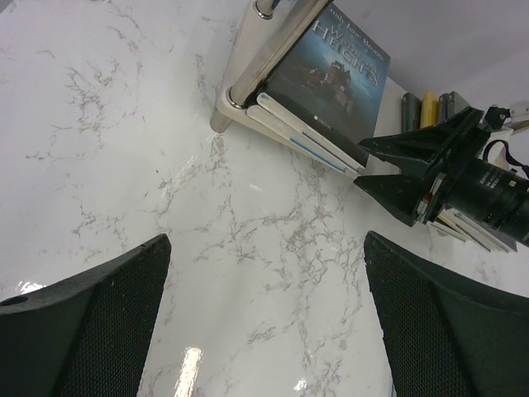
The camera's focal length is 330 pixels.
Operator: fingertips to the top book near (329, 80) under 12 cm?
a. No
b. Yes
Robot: a.
